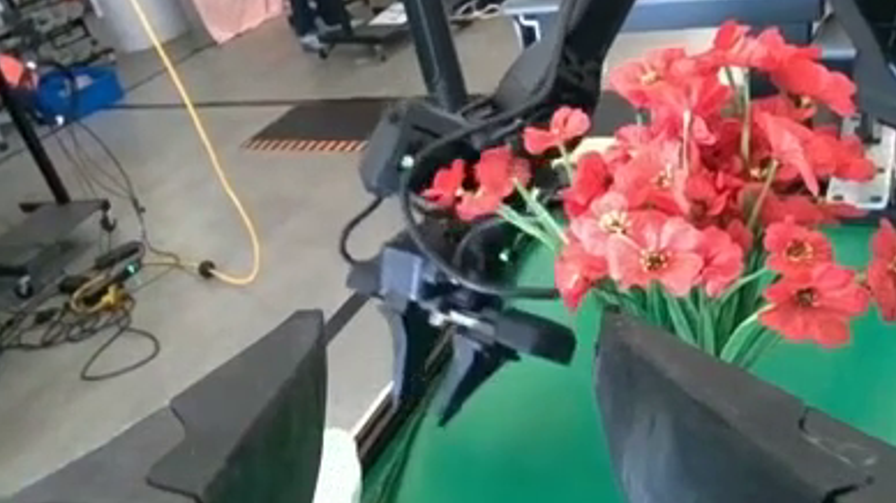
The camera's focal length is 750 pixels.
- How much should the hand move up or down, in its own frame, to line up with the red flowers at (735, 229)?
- It's 6 cm down in the gripper's frame.
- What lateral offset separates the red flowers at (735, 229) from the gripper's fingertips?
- About 13 cm to the right, I think.
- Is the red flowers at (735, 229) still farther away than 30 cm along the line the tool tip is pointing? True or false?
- False
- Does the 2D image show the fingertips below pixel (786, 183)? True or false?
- True.
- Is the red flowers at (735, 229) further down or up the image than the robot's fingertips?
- In the image, the red flowers at (735, 229) appears further up.
